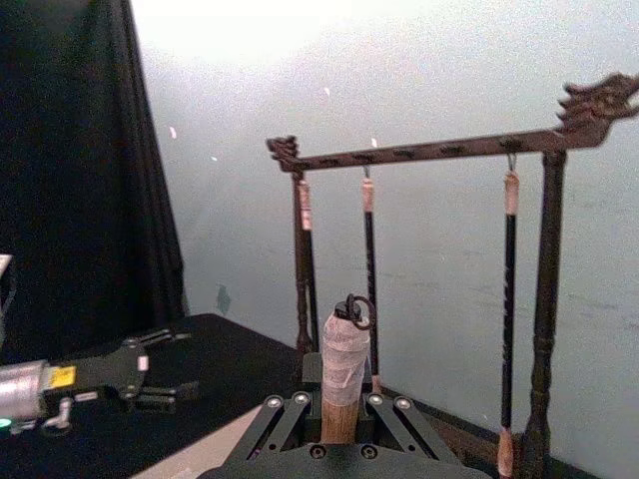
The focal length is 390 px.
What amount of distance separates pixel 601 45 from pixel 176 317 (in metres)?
1.036

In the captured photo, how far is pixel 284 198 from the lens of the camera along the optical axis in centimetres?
69.6

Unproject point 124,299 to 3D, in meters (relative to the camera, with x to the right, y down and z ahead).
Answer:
(-0.496, 0.155, 1.006)

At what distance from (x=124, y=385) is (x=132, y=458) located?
0.141m

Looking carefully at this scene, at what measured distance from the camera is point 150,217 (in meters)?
1.016

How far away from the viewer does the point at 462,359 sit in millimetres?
494

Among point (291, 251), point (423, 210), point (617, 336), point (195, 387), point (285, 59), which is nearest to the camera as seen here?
point (617, 336)

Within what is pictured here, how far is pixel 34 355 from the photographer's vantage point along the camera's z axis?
0.874 m

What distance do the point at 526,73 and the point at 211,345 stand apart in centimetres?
69.4

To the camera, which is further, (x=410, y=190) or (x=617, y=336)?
(x=410, y=190)

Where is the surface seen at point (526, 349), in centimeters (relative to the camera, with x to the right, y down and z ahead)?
(23.2, 12.2, 43.3)

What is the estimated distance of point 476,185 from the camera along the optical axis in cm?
44.0

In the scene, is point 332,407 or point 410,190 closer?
point 332,407

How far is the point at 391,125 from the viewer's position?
0.509 meters

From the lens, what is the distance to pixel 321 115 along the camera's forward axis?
1.949 ft

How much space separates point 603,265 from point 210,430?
0.496 meters

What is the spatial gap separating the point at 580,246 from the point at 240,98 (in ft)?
1.977

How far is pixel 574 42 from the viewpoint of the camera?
35.5 centimetres

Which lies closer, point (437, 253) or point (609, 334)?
point (609, 334)

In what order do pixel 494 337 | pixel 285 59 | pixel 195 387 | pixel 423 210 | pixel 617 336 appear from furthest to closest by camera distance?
pixel 285 59, pixel 423 210, pixel 494 337, pixel 195 387, pixel 617 336

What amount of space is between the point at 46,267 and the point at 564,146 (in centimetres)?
100.8

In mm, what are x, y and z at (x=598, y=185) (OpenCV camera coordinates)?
(258, -50, 358)

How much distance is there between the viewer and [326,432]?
0.130 metres
